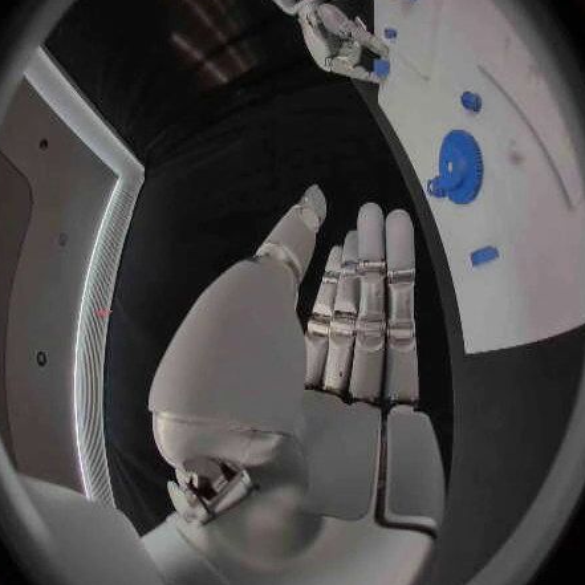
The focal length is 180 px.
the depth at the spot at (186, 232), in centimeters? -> About 88.4 centimeters
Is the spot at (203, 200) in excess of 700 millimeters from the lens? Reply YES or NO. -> YES
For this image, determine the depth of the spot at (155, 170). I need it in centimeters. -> About 122.3 centimeters
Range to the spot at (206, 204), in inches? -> About 36.0 inches
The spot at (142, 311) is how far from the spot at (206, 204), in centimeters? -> About 60.7 centimeters
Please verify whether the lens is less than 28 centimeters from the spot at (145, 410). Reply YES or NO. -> NO
